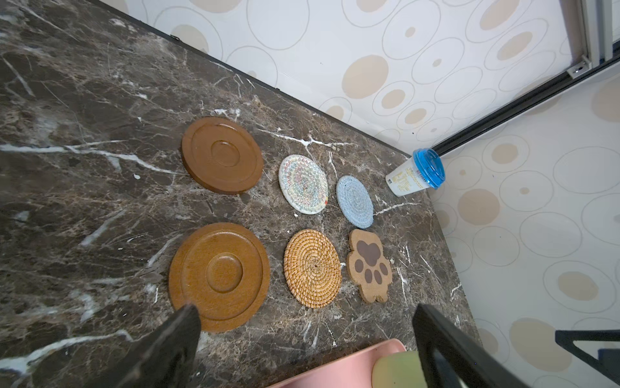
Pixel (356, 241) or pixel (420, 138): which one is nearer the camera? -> Pixel (356, 241) is the nearer one.
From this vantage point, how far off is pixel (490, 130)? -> I'd estimate 66.8 cm.
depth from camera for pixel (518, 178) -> 60.2 cm.
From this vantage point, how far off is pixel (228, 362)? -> 22.5 cm or so.
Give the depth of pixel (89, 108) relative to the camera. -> Maybe 23.4 cm.
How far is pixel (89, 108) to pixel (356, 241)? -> 40.4 cm or so.
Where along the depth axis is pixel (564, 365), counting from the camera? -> Around 49.4 cm.
